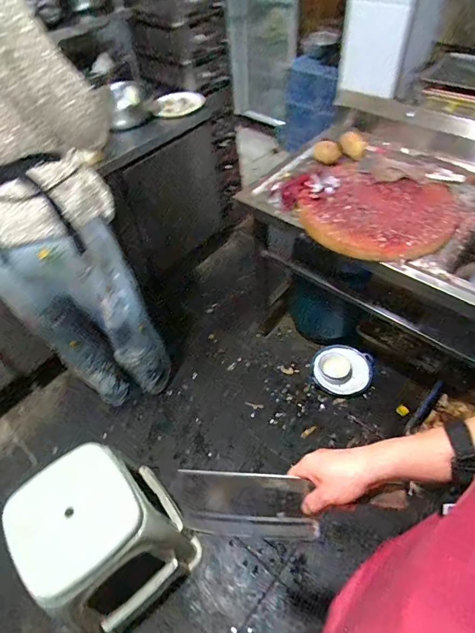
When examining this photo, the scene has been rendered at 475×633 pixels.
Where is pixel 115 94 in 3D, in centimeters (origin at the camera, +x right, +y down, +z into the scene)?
(-50.6, -91.9, 160.7)

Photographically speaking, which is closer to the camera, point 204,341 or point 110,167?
point 110,167

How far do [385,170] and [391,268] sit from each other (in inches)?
14.08

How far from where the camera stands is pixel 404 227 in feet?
3.219

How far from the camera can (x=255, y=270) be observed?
68.98 inches

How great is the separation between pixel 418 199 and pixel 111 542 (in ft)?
3.803

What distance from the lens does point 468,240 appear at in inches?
39.50

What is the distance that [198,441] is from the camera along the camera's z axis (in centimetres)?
153.7

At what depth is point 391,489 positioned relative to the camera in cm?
47.5

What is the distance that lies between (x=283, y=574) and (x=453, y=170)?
134.0 cm

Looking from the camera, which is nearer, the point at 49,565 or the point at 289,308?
the point at 49,565

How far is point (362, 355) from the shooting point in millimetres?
1646

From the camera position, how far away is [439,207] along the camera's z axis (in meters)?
1.020

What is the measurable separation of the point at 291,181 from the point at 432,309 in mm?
525

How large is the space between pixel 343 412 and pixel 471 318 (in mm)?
743

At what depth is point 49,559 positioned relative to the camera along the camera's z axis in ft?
2.904

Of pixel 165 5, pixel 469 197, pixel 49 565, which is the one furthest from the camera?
pixel 165 5

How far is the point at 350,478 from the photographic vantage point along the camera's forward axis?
45.5 centimetres

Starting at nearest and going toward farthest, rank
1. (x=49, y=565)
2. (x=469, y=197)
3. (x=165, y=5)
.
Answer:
(x=49, y=565) → (x=469, y=197) → (x=165, y=5)

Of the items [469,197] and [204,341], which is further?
[204,341]

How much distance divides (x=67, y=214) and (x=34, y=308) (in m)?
0.306

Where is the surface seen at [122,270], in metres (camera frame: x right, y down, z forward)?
(-0.338, -0.135, 1.140)

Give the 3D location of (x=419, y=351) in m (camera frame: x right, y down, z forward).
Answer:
(0.749, 0.145, 1.598)
